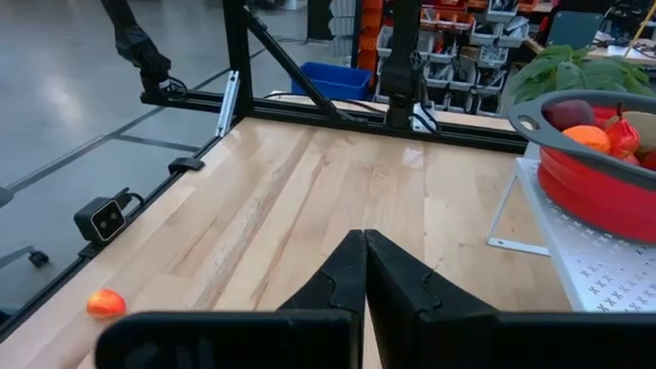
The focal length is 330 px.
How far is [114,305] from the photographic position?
0.351m

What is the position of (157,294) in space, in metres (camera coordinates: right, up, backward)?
(-0.201, -0.126, -0.383)

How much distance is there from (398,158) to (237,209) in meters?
0.333

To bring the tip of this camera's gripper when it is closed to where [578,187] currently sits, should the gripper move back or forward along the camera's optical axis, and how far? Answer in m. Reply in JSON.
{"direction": "forward", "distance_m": 0.170}

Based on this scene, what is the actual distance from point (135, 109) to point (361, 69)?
2017mm

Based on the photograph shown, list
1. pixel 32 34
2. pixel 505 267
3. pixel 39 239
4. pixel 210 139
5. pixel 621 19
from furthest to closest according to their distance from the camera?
pixel 32 34 > pixel 621 19 > pixel 39 239 > pixel 210 139 > pixel 505 267

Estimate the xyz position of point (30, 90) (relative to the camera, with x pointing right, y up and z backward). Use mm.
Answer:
(-2860, 922, -3123)

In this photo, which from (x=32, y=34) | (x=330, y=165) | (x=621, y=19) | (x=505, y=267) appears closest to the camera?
(x=505, y=267)

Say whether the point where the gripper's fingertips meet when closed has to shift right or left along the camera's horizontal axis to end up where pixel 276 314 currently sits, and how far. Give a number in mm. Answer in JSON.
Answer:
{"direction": "left", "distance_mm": 16}

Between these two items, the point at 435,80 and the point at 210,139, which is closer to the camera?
the point at 210,139

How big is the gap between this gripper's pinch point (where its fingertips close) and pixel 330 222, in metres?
0.391

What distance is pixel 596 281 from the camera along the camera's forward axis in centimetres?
24.9

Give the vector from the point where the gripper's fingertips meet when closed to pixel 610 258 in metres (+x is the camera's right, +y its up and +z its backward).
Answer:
(0.220, -0.040, -0.159)

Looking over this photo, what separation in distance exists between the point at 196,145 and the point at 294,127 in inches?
75.47

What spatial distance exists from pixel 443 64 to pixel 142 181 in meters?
2.078

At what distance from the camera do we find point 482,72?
2.190 m

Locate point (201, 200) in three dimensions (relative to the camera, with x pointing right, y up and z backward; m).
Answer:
(-0.205, -0.021, -0.530)

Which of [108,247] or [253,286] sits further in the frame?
[108,247]

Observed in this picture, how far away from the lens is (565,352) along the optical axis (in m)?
0.035

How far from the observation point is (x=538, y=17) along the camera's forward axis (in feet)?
6.734

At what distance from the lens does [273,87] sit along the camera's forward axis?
328.5 centimetres

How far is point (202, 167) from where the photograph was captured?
1.992 feet

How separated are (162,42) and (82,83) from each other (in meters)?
1.152

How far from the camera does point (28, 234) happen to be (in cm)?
164.5

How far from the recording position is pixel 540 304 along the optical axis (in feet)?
1.286

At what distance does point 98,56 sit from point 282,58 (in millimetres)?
4527

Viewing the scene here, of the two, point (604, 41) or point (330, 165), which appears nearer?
point (330, 165)
